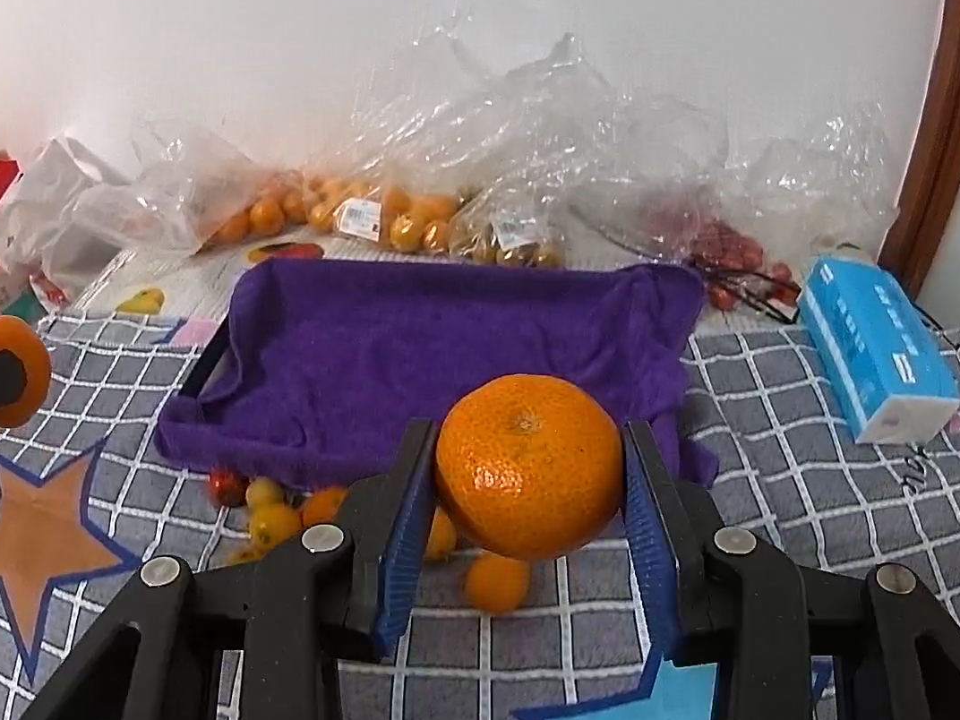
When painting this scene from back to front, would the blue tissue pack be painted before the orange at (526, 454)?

yes

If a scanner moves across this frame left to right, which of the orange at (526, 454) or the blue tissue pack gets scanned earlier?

the orange

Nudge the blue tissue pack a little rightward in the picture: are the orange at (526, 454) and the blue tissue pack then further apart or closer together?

further apart

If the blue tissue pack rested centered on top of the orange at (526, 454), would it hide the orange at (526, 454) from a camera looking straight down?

yes

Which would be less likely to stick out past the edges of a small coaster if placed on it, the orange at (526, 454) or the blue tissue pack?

the orange

